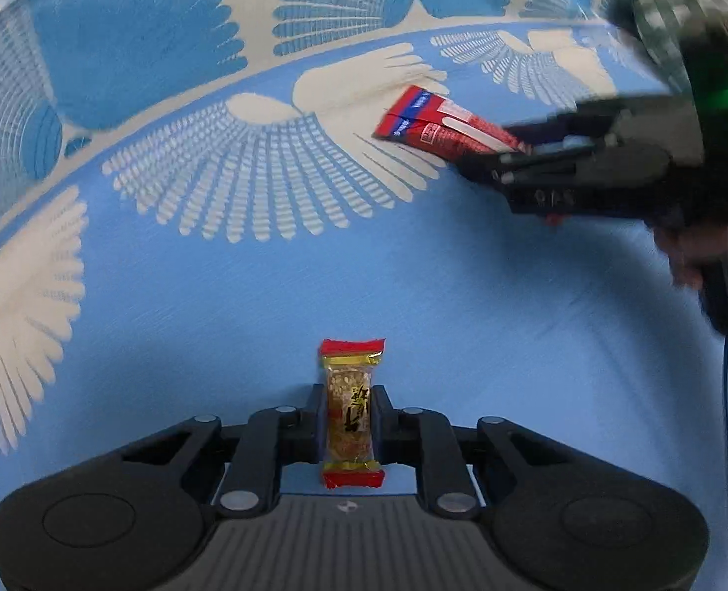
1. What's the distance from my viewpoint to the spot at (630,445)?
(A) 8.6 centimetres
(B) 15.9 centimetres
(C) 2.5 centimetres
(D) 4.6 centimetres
B
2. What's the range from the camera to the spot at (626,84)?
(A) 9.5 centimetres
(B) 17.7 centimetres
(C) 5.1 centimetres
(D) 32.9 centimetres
D
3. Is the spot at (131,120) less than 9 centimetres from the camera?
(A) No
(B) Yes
A
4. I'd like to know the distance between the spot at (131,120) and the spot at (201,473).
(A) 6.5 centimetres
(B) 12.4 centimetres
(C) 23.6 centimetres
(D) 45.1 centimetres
C
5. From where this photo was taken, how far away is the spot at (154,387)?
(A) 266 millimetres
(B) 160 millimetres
B
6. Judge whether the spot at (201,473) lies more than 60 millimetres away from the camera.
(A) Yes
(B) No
A
